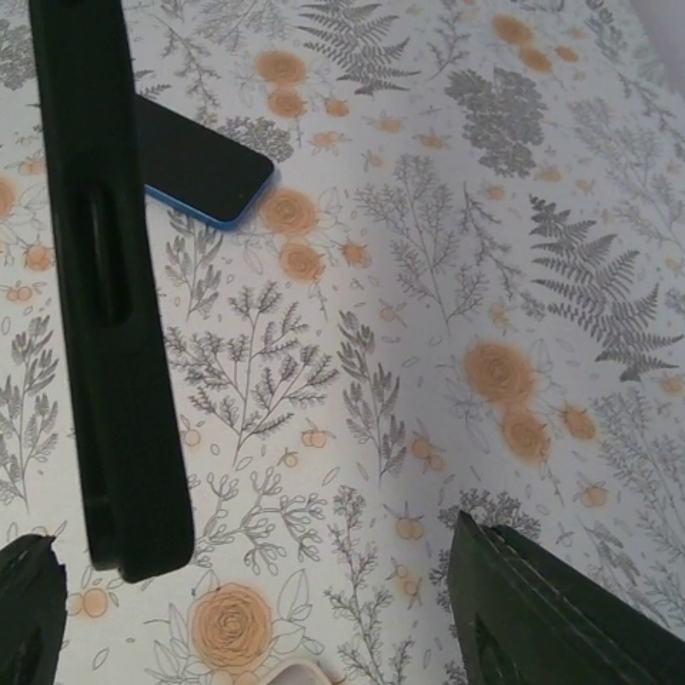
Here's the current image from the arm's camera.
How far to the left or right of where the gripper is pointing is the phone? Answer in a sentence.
I need to move sideways to line up with the phone, and the move is 4.5 cm to the left.
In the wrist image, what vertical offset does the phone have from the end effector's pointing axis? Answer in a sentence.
From the hand camera's perspective, the phone is offset from the gripper centerline by 0.1 cm up.
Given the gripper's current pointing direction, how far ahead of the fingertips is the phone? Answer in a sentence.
Only counting the approach direction, the phone is forward of the fingertip plane by 34.5 cm.
